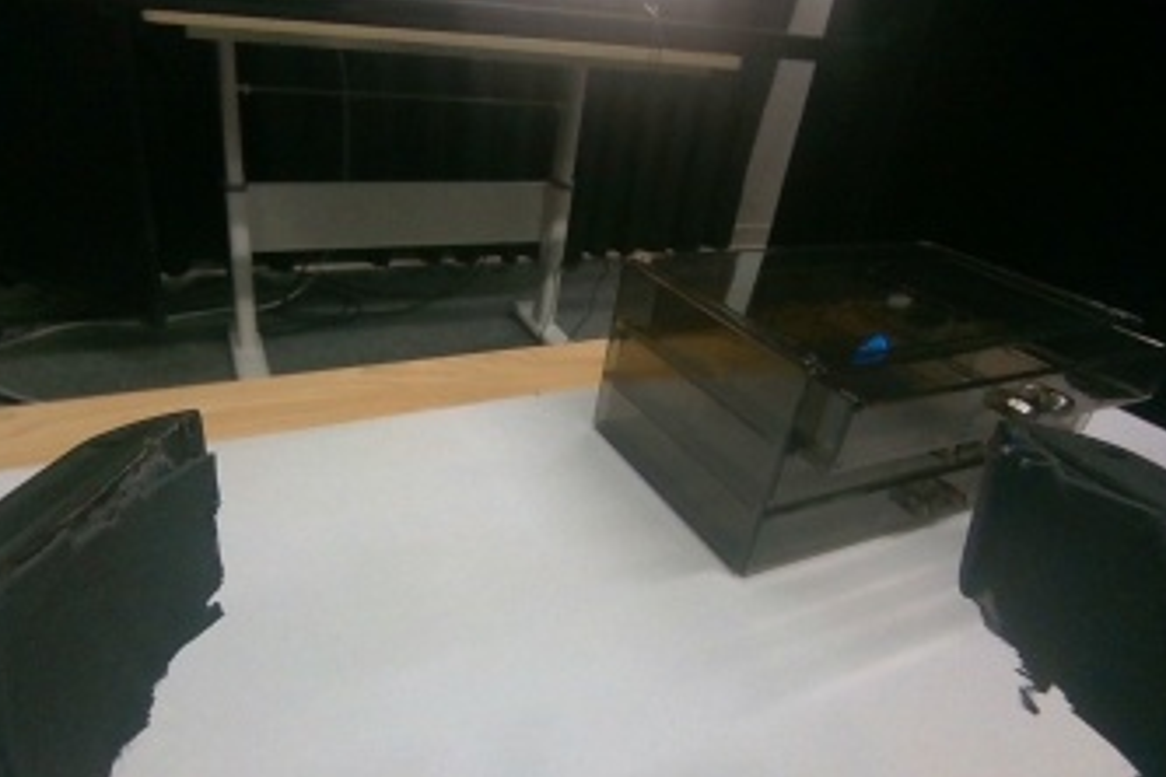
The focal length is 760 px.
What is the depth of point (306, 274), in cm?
208.8
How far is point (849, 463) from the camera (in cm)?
29.6
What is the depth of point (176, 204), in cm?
173.3
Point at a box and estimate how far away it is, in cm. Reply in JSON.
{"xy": [821, 372], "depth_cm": 29.0}
